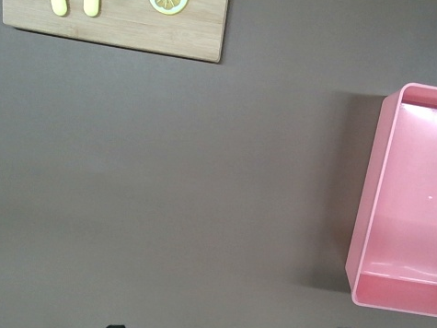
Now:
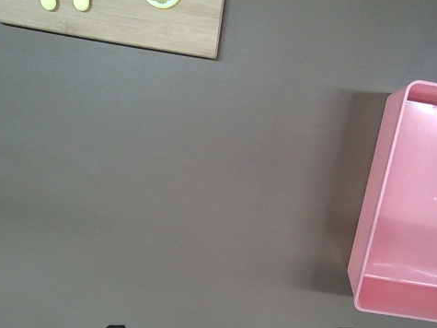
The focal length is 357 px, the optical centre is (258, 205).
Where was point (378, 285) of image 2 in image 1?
[375, 281]
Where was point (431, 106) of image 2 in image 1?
[425, 108]
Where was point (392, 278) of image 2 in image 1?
[389, 275]
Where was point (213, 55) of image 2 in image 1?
[217, 59]
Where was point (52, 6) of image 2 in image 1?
[63, 12]
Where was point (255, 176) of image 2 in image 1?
[256, 175]
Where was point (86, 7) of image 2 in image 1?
[95, 13]
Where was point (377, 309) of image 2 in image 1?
[374, 303]
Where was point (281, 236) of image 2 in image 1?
[280, 234]
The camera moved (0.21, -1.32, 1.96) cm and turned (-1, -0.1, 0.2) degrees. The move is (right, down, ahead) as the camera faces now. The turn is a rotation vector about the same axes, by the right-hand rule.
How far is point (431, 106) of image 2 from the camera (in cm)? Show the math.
Match in image 1: (425, 108)
Lens distortion: small
With the camera's turn undone = (425, 108) rotated by (1, 0.1, -0.2) degrees = (426, 101)
Parallax in x = 426 − 431 = -5 px, too small to triangulate
Depth by eye ≈ 53.7 cm
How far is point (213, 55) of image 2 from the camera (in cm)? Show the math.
Match in image 1: (217, 59)
Lens distortion: small
With the camera's turn undone = (217, 59) rotated by (1, 0.1, -0.2) degrees = (217, 52)
Parallax in x = 217 − 213 = 4 px, too small to triangulate
Depth by eye ≈ 52.4 cm
